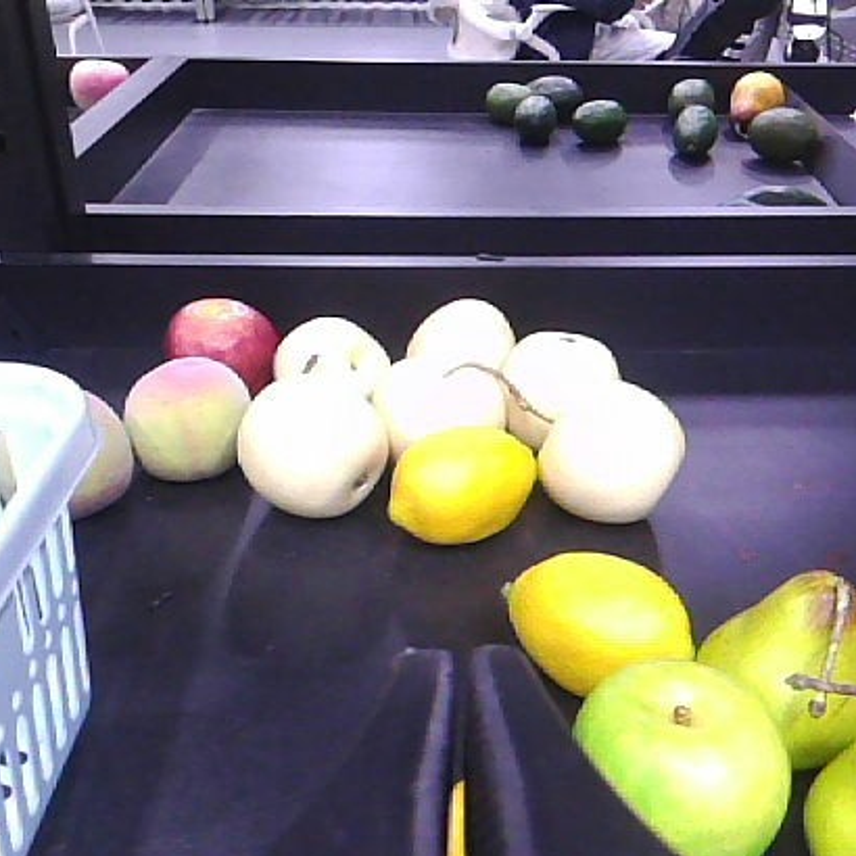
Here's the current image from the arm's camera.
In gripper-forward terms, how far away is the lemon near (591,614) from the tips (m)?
0.297 meters
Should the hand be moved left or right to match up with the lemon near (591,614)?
right
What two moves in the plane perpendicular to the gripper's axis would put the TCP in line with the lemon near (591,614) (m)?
0.063 meters to the right, 0.150 meters down
